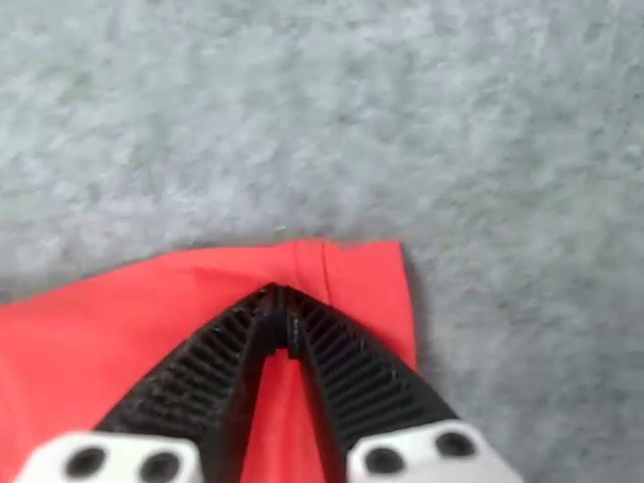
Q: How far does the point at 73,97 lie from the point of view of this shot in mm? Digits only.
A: 137
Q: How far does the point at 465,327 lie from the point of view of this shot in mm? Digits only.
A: 138
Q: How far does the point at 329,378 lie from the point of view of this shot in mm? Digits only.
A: 97
